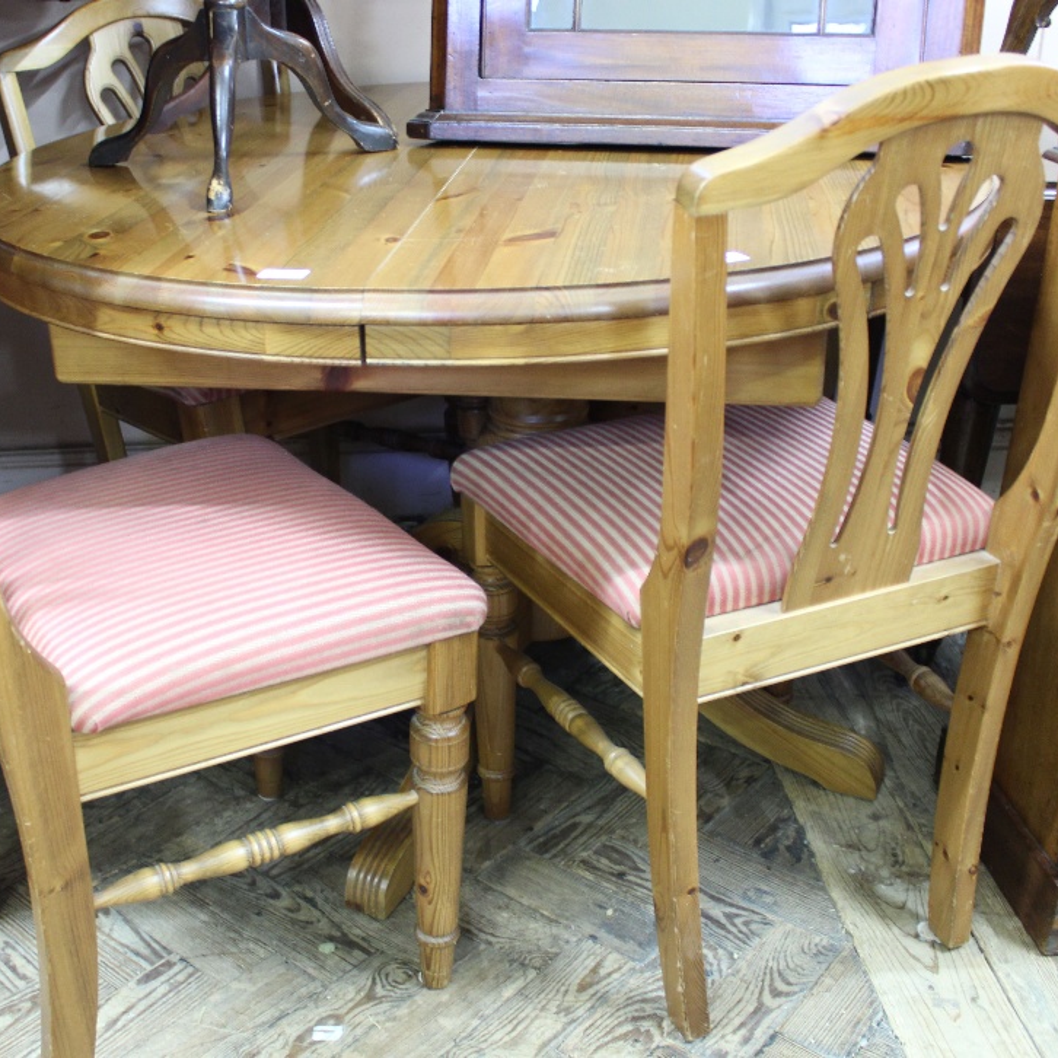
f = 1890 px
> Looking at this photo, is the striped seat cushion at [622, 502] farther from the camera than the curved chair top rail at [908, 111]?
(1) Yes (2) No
1
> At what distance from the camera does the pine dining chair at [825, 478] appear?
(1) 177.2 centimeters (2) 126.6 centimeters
1
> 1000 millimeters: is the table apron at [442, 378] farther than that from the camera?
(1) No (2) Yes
2
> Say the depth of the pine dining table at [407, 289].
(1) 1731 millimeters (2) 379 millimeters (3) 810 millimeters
1
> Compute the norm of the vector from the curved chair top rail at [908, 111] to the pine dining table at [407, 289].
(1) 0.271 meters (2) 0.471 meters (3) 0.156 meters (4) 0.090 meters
2
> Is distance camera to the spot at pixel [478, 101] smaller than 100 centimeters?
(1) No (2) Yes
1
